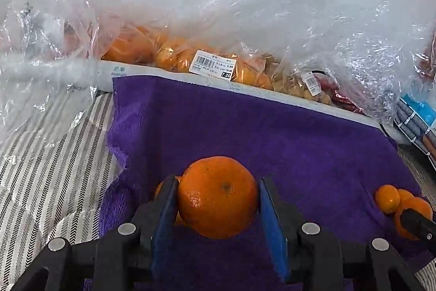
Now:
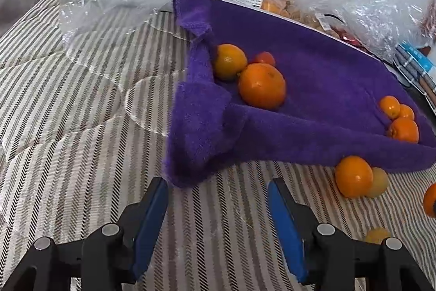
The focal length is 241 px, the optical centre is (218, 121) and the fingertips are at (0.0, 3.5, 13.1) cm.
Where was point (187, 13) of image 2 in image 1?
[123, 111]
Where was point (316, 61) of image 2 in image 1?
[297, 147]
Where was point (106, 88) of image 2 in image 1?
[26, 229]
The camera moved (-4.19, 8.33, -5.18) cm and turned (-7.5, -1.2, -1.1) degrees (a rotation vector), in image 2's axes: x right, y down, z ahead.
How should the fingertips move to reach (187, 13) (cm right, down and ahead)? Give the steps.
In image 1: (123, 111)
Lens distortion: too large to triangulate
Depth ≈ 24.4 cm
Right of the camera ≈ -3.4 cm
Down from the camera ≈ -11.9 cm
From the fingertips = (right, down, depth) - fingertips = (-3.4, -11.9, 24.4) - (0.0, 3.5, 13.1) = (-3.4, -15.4, 11.3) cm
Between the fingers? no
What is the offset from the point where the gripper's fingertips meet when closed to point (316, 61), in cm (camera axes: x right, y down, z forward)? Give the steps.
In image 1: (297, 147)
Lens distortion: too large to triangulate
Depth ≈ 31.2 cm
Right of the camera ≈ 13.9 cm
Down from the camera ≈ -8.5 cm
From the fingertips = (right, down, depth) - fingertips = (13.9, -8.5, 31.2) - (0.0, 3.5, 13.1) = (13.9, -12.0, 18.1) cm
Between the fingers? no
